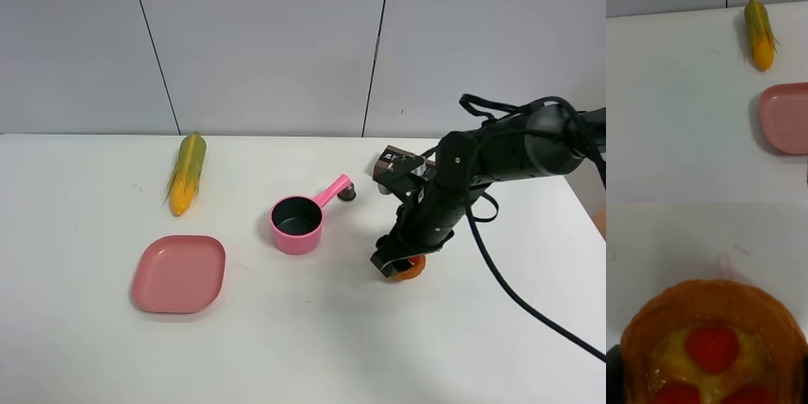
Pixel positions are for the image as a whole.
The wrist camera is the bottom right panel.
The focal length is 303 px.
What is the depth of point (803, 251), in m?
0.110
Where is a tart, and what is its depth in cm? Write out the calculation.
Position in the image: (712, 341)
Edge pixels: (620, 345), (807, 345)
Size in pixels = 807 - 620 = 187 px
Actual size ≈ 6.4 cm
Depth = focal length · actual size / size in pixels = 303 · 6.4 / 187 = 10.4 cm
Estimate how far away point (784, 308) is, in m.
0.109
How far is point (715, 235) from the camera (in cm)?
11.0
